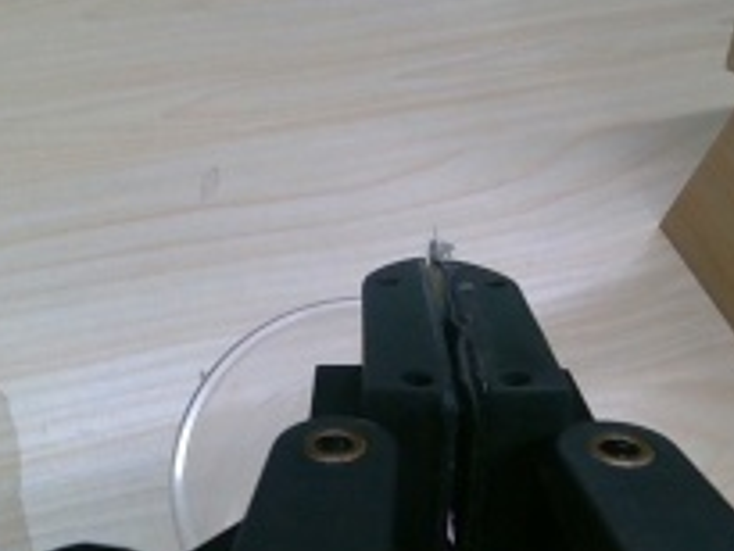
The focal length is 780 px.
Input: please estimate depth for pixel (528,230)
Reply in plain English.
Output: It's about 11.6 inches away.
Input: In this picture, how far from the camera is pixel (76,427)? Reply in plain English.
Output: 9.0 inches.
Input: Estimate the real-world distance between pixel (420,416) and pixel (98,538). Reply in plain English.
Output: roughly 6.3 inches
